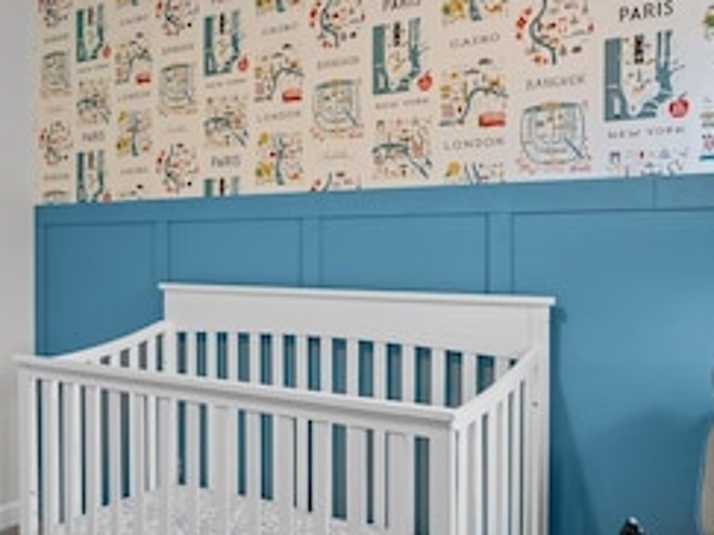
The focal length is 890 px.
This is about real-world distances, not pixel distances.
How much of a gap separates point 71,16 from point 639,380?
250 cm

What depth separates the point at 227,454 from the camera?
2183 millimetres

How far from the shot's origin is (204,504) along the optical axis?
270 cm

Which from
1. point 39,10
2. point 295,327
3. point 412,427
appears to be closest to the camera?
point 412,427

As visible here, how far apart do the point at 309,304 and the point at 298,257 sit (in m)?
0.20

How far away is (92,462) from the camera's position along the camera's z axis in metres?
2.43

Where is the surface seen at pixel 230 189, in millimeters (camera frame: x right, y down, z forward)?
(-459, -274, 3131)

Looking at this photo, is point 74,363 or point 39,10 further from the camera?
point 39,10

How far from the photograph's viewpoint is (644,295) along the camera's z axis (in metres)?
2.45

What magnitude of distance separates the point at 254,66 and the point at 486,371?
1.29m

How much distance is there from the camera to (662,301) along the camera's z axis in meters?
2.44

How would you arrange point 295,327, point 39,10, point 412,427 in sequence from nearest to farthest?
point 412,427
point 295,327
point 39,10

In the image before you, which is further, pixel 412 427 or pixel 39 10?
pixel 39 10

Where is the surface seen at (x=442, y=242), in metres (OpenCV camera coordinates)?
(0.23, -0.07, 2.73)

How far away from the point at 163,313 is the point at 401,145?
1.12 meters

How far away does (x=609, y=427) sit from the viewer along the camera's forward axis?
250 centimetres

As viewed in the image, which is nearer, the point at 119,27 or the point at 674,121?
the point at 674,121

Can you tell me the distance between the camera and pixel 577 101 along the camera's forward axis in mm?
2534

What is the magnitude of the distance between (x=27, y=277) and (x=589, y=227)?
225 centimetres

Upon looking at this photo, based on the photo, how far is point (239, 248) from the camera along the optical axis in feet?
10.2

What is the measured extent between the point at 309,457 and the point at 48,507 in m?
0.82

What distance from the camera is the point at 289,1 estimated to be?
2.98 m

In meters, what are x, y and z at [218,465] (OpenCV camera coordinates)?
(-0.35, 0.49, 2.19)
